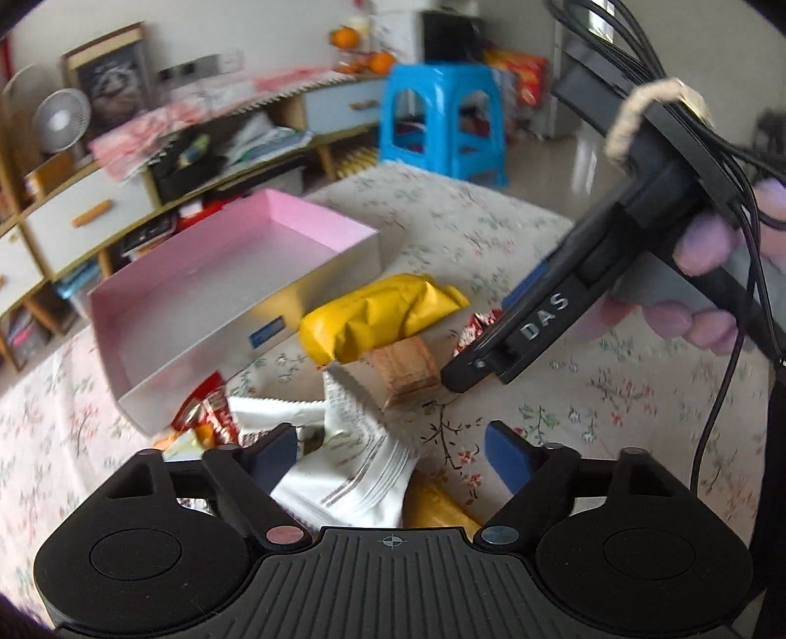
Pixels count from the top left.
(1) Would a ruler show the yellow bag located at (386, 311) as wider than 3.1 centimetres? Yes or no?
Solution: yes
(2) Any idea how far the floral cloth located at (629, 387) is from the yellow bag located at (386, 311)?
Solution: Somewhere around 19.1 centimetres.
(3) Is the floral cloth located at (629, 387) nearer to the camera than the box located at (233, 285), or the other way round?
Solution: The closer one is the floral cloth.
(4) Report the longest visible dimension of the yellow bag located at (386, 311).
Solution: Approximately 10.9 centimetres.
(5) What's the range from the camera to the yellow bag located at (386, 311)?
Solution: The camera is 25.1 centimetres from the yellow bag located at (386, 311).
